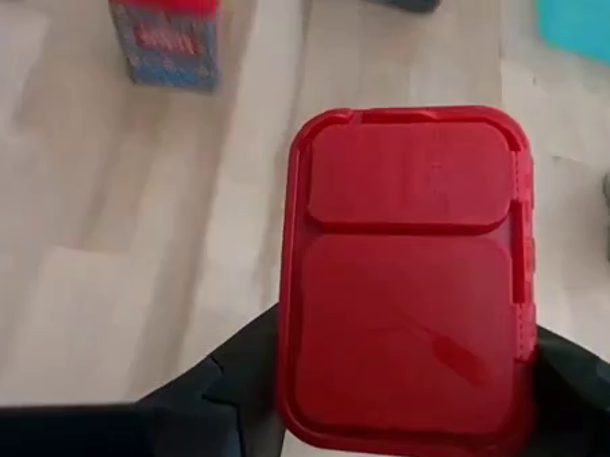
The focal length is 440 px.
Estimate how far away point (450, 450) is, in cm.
7.4
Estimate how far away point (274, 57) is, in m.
0.360
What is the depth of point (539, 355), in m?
0.077
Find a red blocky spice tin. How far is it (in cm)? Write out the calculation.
Position in the image: (404, 372)
Edges: (403, 454), (414, 108)
Size in the image = √((414 - 403)² + (454 - 108)²) = 346 px
True size ≈ 6.4 cm
Distance from the camera = focal length · true size / size in the image = 440 · 6.4 / 346 = 8.1 cm
